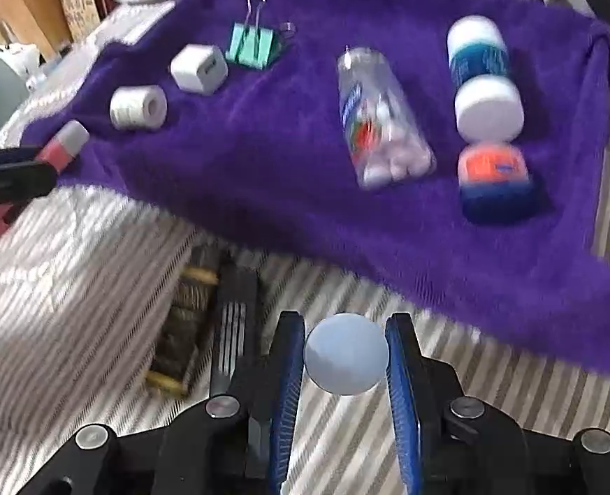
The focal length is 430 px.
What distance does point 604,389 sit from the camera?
139mm

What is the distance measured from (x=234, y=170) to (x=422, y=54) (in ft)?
0.47

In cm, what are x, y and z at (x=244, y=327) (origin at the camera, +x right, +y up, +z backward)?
(-2.7, -3.5, -18.4)

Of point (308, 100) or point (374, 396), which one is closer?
point (374, 396)

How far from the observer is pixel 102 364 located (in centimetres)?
20.3

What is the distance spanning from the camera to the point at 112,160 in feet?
0.76

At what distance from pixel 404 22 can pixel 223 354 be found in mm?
243

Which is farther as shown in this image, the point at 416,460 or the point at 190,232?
the point at 190,232

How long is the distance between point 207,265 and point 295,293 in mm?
46

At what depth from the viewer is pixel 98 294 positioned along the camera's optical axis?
226 millimetres

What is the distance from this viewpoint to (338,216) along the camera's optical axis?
0.21 m

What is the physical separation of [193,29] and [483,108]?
24.9 centimetres

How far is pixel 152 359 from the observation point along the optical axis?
188 mm

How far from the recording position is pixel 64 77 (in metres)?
0.38

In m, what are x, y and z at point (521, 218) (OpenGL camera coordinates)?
(0.099, 0.012, -0.179)

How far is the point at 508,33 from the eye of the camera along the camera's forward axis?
230 millimetres

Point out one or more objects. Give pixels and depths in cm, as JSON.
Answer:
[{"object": "small pale-blue ball", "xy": [347, 354], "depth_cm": 10.3}]

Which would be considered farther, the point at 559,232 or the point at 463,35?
the point at 463,35
